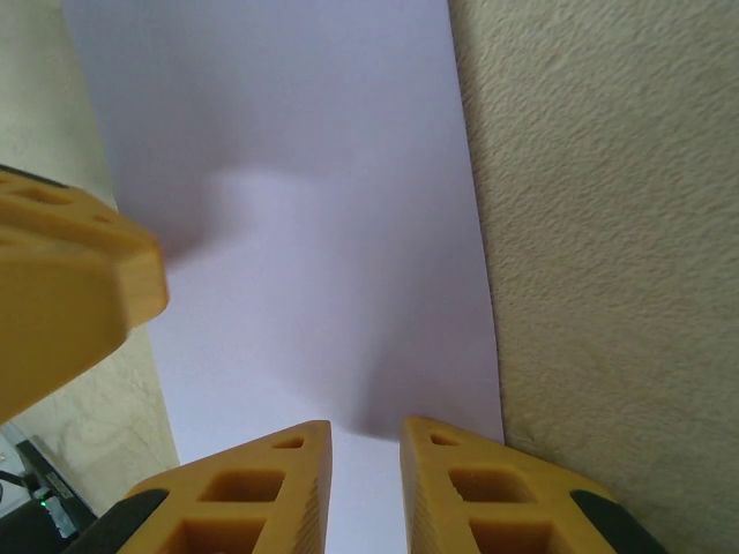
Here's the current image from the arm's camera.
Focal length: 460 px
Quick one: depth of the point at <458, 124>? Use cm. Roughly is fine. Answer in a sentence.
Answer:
Relative to the camera, the point at <458, 124> sits at a depth of 6 cm.
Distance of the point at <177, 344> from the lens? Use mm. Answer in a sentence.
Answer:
In this image, the depth of the point at <177, 344> is roughly 148 mm.
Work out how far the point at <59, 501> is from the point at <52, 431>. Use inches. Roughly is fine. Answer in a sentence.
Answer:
The point at <52, 431> lies at a distance from the point at <59, 501> of about 3 in.
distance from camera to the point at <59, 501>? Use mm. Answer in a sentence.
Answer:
In this image, the depth of the point at <59, 501> is roughly 378 mm.
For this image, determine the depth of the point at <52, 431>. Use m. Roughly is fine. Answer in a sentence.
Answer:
From the viewpoint of this photo, the point at <52, 431> is 0.35 m away.
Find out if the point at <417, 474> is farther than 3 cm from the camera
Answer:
Yes
